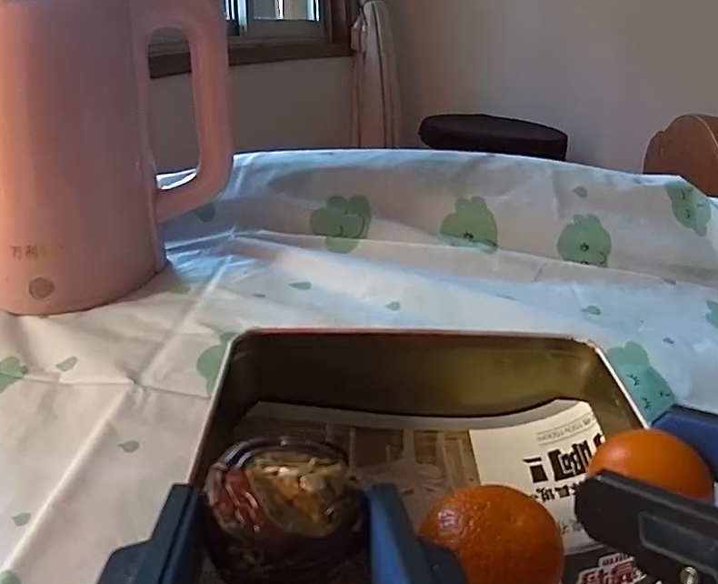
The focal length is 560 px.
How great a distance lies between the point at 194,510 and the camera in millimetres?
100

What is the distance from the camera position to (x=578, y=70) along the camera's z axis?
2.209 m

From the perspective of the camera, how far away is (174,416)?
0.229 m

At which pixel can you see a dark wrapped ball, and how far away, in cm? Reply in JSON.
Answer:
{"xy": [284, 528], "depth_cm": 10.0}

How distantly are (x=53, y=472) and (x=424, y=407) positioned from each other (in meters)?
0.159

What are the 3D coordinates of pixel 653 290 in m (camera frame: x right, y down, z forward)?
(0.219, -0.007, 0.371)

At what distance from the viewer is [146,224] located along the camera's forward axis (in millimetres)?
352

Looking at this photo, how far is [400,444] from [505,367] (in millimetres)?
54

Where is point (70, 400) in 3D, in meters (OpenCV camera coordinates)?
(-0.137, 0.050, 0.236)

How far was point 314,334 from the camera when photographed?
214 millimetres

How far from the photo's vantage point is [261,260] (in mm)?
377

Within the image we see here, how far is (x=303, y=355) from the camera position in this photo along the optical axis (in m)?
0.218

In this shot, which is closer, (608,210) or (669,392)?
(669,392)

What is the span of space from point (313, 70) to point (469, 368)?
6.517ft

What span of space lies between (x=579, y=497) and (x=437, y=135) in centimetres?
206.9

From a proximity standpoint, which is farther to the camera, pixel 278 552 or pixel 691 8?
pixel 691 8

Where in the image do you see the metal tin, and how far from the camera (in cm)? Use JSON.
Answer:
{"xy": [415, 350], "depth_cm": 21.9}

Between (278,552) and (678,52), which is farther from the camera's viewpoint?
(678,52)

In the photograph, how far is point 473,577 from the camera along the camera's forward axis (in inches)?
5.06
